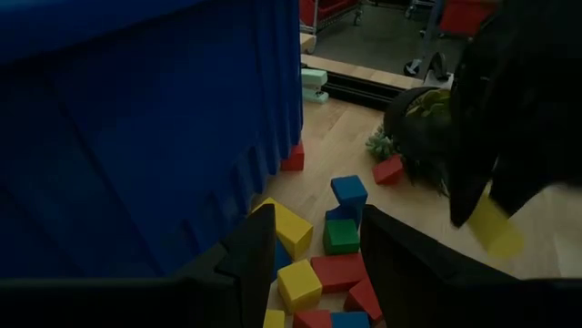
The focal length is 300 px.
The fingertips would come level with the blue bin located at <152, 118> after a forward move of 6.2 cm.
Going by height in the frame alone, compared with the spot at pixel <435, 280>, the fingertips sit higher.
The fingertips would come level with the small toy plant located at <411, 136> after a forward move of 11.5 cm.
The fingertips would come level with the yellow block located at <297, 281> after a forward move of 10.6 cm.
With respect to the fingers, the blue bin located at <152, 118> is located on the left.
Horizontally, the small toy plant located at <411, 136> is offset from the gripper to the right.
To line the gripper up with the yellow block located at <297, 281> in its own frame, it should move 0.7 cm left and 12.2 cm down.
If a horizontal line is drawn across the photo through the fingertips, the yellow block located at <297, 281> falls below it.
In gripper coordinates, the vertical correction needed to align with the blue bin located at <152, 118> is 2.5 cm up.
